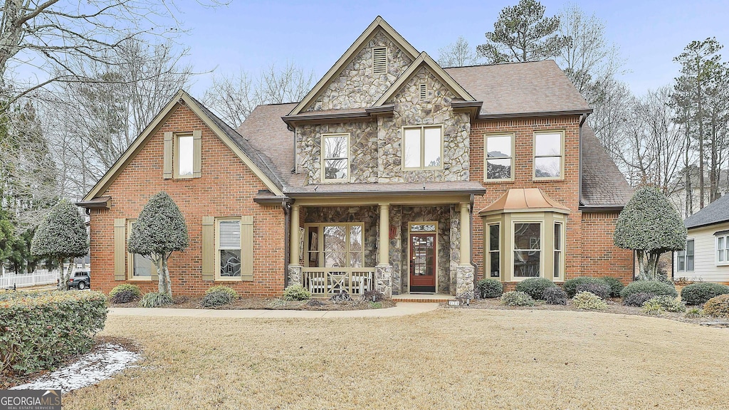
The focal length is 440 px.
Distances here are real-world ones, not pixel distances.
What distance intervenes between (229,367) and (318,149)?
969cm

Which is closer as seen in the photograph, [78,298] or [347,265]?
[78,298]

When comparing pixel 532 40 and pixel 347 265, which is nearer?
pixel 347 265

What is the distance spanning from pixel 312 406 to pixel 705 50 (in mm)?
30167

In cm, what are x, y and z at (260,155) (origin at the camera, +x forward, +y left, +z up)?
(1541, 360, 172)

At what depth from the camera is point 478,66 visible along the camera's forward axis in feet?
57.8

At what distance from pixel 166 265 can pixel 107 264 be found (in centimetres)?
237

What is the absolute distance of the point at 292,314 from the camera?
10.3 meters

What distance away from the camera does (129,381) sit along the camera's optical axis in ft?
16.8

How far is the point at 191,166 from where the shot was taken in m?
13.6

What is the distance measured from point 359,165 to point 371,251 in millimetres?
2836

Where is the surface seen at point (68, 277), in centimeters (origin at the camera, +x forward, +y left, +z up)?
(1474, 984, -240)

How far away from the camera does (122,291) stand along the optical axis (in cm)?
1259

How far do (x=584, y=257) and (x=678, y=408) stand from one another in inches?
400

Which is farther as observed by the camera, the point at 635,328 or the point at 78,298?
the point at 635,328

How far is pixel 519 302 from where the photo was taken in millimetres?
11367

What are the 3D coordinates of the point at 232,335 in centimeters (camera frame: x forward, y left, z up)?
(770, 230, -227)

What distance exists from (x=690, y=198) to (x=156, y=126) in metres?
30.9

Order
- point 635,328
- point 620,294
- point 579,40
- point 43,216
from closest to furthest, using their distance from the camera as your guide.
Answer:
point 635,328, point 620,294, point 43,216, point 579,40

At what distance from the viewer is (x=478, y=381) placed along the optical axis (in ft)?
17.0

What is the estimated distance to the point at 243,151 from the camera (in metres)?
13.2

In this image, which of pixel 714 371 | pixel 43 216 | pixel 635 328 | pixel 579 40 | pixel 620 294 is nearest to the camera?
pixel 714 371

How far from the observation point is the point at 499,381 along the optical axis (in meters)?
5.20
